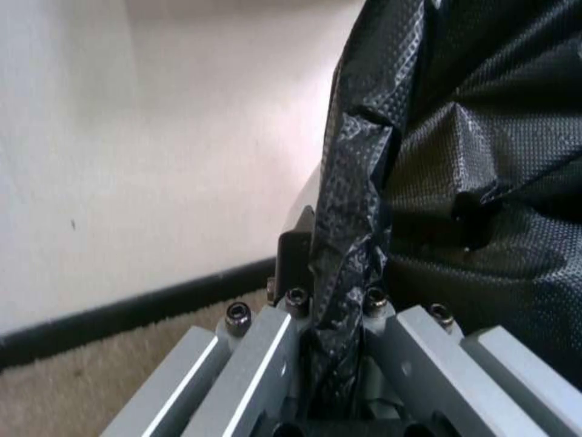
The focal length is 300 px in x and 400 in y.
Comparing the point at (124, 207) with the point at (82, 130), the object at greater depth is the point at (124, 207).
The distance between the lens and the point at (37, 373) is 38.3cm.
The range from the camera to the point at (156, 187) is 33.5cm.
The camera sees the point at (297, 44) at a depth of 32.0cm.
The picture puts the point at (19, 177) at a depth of 26.7cm.
